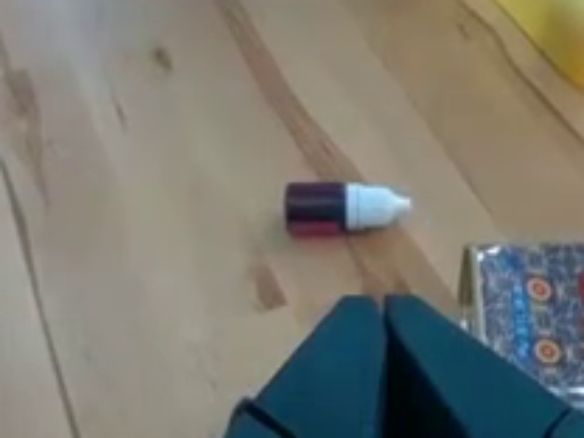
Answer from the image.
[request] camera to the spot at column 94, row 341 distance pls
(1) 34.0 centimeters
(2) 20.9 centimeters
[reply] 1
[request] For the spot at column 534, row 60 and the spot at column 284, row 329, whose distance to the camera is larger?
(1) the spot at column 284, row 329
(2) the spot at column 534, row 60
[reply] 2
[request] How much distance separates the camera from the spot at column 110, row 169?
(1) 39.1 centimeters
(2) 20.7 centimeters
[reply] 1
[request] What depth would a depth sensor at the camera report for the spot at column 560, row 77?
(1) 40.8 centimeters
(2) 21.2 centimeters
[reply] 1
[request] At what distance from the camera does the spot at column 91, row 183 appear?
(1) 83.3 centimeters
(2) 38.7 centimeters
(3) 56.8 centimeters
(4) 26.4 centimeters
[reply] 2
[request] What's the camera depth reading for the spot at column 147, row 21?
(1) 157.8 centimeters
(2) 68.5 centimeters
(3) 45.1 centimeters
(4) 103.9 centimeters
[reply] 3
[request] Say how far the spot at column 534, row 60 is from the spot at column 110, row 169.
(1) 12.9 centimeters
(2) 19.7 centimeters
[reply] 2
